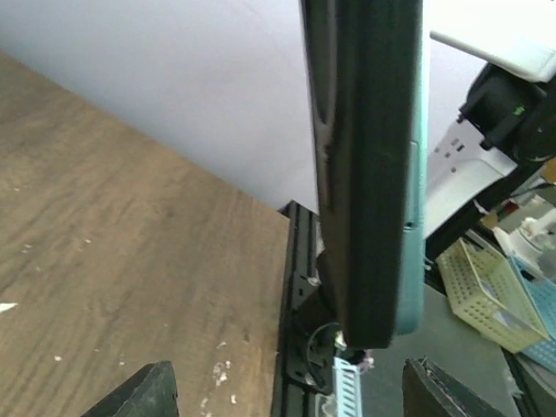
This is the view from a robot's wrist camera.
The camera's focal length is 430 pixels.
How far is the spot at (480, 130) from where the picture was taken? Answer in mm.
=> 429 mm
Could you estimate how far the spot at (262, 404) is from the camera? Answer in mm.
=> 474 mm
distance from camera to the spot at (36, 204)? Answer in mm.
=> 507 mm
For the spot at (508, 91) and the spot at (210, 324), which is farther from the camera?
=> the spot at (210, 324)
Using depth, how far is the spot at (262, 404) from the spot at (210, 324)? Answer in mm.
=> 112 mm
